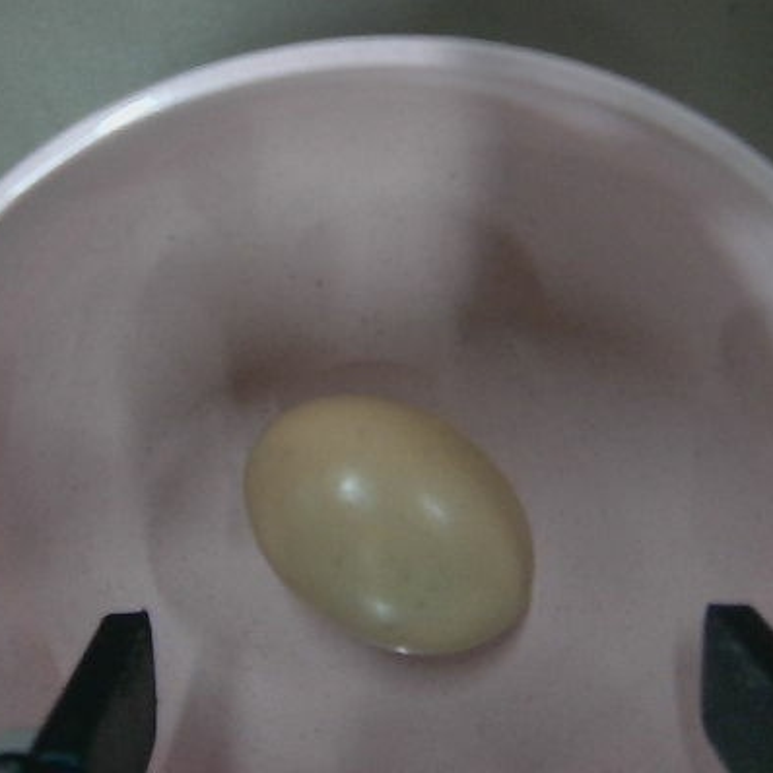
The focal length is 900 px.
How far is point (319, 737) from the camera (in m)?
0.178
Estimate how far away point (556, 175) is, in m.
0.143
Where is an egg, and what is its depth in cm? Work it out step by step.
Pixel: (387, 519)
Opposite edges: (267, 431), (517, 618)
Apparent size = √((517 - 267)² + (618 - 431)²) = 312 px
Real size ≈ 5.7 cm
Depth = focal length · real size / apparent size = 900 · 5.7 / 312 = 16.4 cm
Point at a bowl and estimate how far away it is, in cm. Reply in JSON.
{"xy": [494, 237], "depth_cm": 16.8}
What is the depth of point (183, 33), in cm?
17.0
